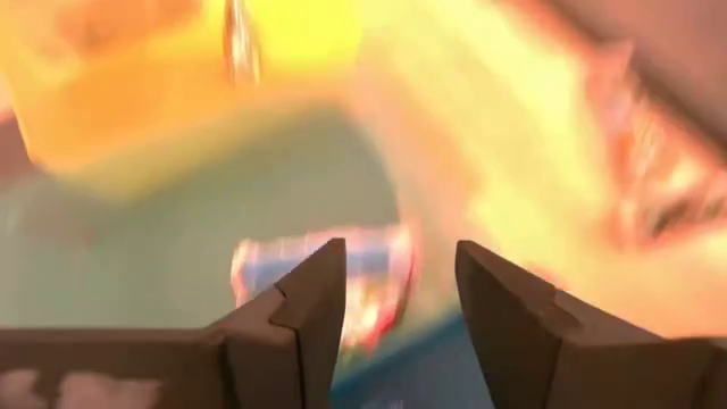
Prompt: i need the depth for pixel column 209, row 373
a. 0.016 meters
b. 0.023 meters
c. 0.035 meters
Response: c

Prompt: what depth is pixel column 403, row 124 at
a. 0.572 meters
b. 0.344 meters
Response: b

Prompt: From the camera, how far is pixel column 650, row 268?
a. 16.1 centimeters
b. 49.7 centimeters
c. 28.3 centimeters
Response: c

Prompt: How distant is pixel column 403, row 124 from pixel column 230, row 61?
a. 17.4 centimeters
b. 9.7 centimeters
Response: a

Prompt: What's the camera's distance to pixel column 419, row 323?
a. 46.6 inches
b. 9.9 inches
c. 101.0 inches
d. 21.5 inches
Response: b

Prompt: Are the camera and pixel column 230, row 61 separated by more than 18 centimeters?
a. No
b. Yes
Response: b

